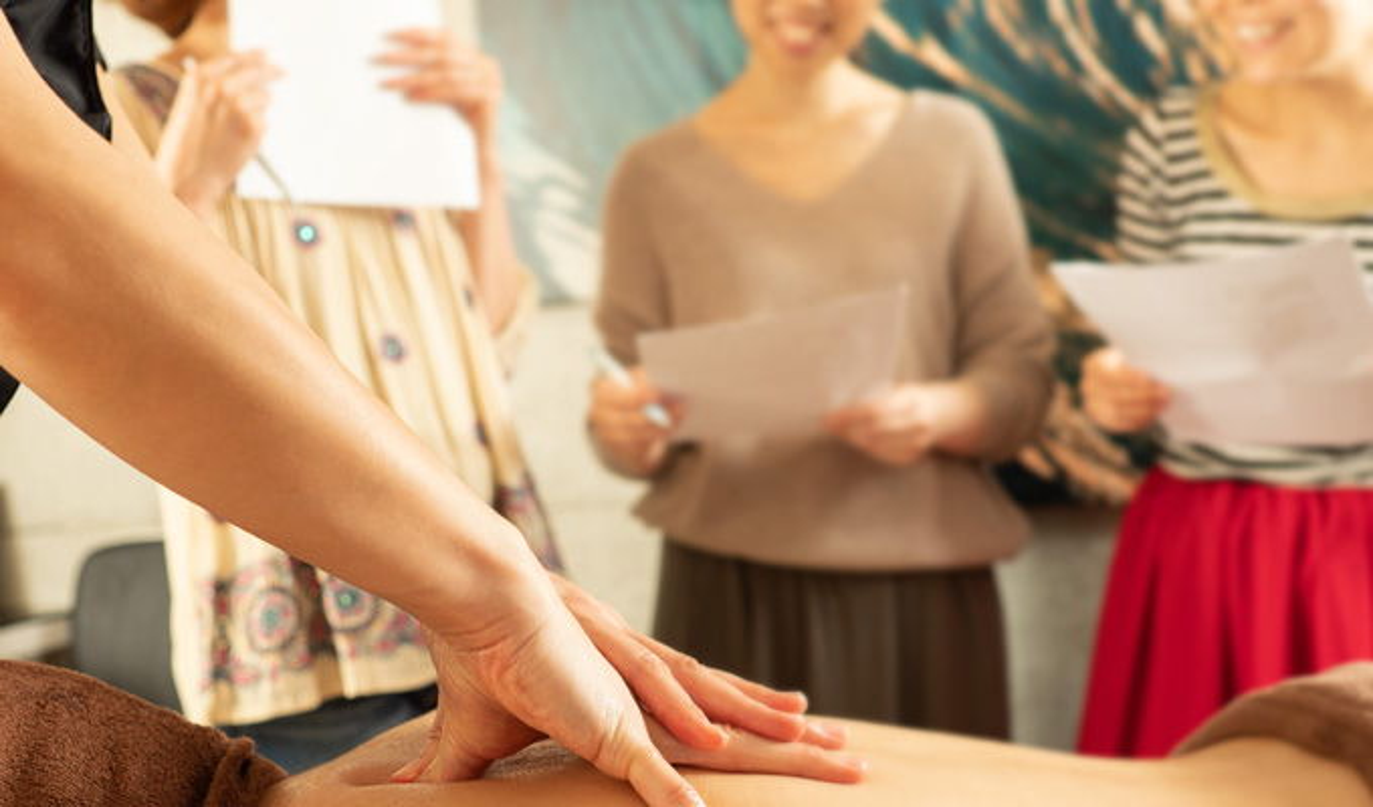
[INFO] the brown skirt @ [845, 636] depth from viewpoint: 216 cm
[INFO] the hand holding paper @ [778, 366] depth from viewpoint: 197 cm
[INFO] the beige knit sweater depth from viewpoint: 216 cm
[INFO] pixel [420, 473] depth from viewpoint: 118 cm
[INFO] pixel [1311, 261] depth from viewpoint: 187 cm
